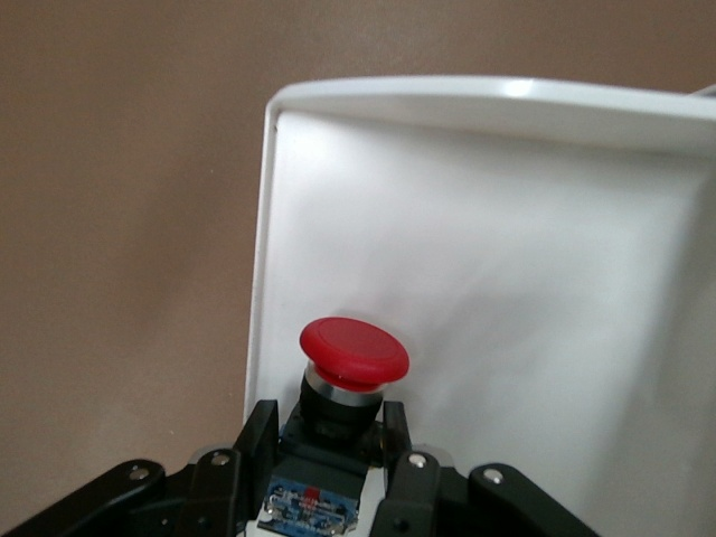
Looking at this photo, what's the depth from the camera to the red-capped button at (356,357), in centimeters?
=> It's 14.3 cm away.
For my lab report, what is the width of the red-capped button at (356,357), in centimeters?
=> About 3.8 cm across.
